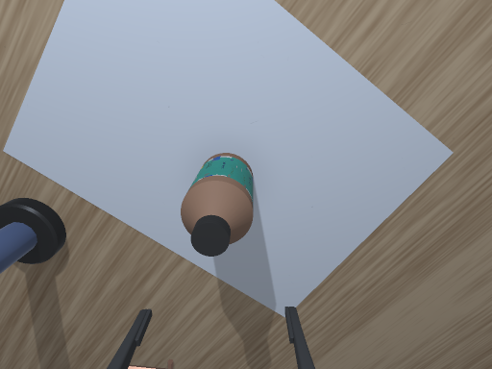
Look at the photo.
Relative move from jaws to the hex key at (146, 367)? Measure in cm. Round it.
Left: 15 cm, down: 34 cm, forward: 22 cm.

Relative move from jaws to pixel (466, 43)? Measure in cm. Round it.
Right: 24 cm, up: 14 cm, forward: 21 cm.

Relative move from jaws to pixel (419, 129)? Measure in cm. Round it.
Right: 21 cm, up: 6 cm, forward: 21 cm.

Measure how far the bottle at (219, 204) sits above or below the gripper's centerline in the wrist view. Measure in cm. Round it.
Up: 1 cm.

Is pixel (31, 271) on the left or right of the gripper as seen in the photo?
Left.

fingertips to the bottle at (219, 204), forward component along the gripper's axis only? Measure in cm. Round it.
10 cm.

